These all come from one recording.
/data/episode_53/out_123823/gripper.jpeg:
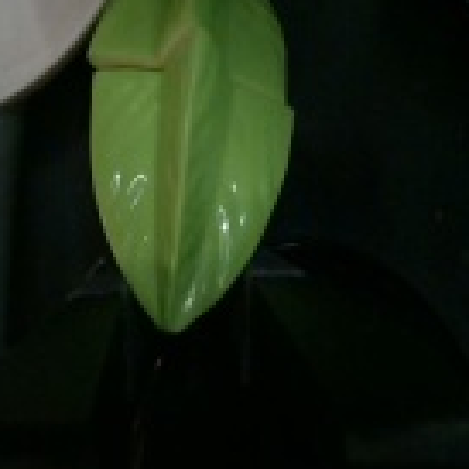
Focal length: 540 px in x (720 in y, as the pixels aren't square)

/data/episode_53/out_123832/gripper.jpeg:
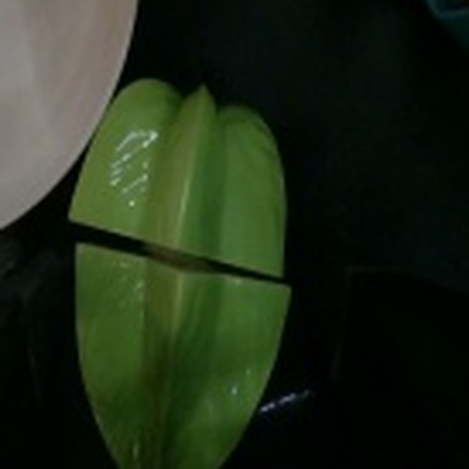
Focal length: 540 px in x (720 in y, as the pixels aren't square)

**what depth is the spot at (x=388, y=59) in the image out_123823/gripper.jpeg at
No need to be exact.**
It's roughly 171 mm from the lens.

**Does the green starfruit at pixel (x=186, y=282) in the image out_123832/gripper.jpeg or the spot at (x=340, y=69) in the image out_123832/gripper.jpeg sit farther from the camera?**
The spot at (x=340, y=69) in the image out_123832/gripper.jpeg is farther.

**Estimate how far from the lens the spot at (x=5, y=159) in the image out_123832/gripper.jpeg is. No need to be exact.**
Around 135 mm.

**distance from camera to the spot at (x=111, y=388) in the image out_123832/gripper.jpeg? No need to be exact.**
Close to 119 mm.

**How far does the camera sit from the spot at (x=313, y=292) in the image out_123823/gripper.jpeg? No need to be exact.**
About 111 mm from the camera.

